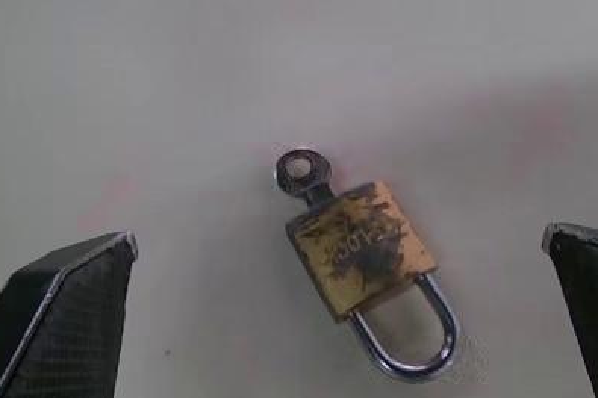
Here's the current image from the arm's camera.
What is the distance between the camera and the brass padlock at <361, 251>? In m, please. 0.118m
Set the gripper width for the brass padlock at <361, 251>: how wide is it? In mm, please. 22mm
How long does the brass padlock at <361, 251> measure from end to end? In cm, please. 5.5cm
